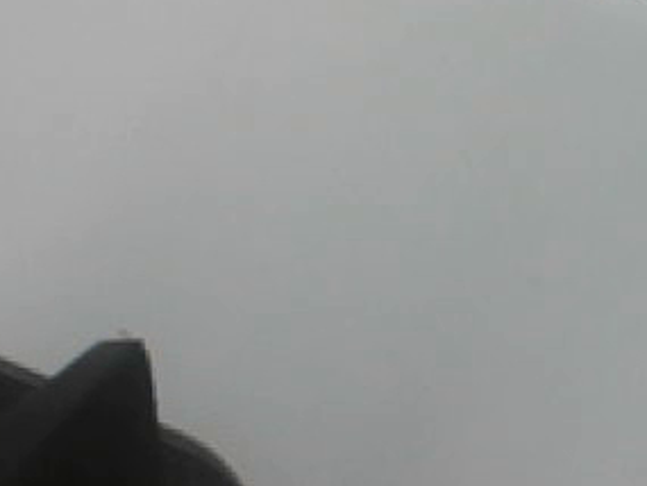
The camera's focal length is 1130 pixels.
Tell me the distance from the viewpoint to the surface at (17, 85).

Roughly 0.437 m from the viewpoint.

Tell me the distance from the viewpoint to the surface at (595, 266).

Roughly 0.380 m from the viewpoint.

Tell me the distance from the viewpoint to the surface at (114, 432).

Roughly 0.111 m from the viewpoint.

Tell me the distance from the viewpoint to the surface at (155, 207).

Roughly 0.404 m from the viewpoint.

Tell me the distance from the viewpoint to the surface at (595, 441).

Roughly 0.351 m from the viewpoint.

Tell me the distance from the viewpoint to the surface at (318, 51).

Roughly 0.434 m from the viewpoint.

